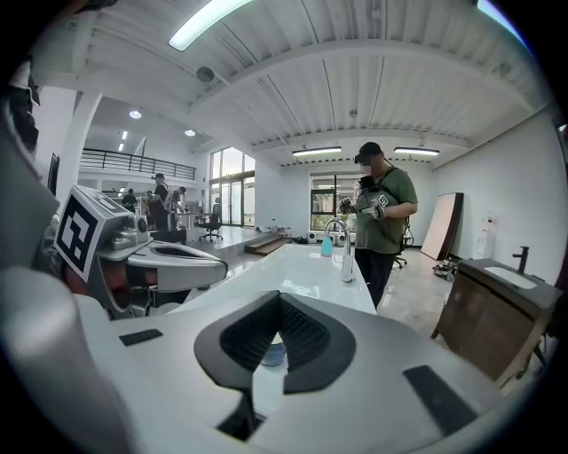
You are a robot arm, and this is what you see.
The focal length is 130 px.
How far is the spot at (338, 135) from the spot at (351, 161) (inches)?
76.1in
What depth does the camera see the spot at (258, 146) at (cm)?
306.7cm
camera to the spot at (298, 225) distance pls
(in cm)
486.0cm
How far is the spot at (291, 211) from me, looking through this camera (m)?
4.909m
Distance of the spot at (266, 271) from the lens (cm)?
65.6cm
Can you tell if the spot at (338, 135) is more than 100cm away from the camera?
yes
